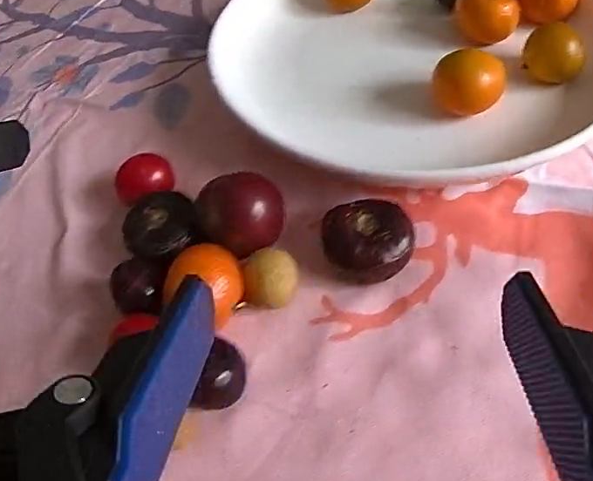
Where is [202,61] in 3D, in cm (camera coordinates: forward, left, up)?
(35.5, 6.7, 12.2)

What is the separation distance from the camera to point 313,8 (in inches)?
14.17

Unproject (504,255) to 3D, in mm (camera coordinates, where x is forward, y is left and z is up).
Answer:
(231, -93, -9)

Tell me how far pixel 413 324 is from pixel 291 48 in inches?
8.10

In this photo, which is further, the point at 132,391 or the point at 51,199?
the point at 51,199

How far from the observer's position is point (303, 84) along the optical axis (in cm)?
31.4

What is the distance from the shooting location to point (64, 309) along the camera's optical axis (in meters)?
0.25

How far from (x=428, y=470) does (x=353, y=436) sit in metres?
0.03

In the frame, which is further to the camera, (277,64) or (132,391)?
(277,64)

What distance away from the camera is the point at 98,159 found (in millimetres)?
311

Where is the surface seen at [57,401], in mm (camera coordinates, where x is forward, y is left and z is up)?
(78, 39, -27)

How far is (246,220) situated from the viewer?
0.23 meters

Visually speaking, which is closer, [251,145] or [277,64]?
[251,145]

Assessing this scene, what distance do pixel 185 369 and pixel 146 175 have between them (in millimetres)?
177

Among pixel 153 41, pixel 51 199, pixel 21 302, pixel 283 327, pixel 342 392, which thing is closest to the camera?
pixel 342 392

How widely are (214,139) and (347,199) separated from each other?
0.09m

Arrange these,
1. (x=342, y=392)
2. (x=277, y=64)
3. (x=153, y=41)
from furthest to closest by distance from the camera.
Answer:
(x=153, y=41)
(x=277, y=64)
(x=342, y=392)

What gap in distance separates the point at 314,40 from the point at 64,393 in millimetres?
309

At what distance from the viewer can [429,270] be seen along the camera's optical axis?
23.4cm

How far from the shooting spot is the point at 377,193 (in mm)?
264

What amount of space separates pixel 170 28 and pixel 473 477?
369mm

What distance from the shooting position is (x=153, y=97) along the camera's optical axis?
1.113 ft

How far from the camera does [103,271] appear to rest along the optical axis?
26.1cm
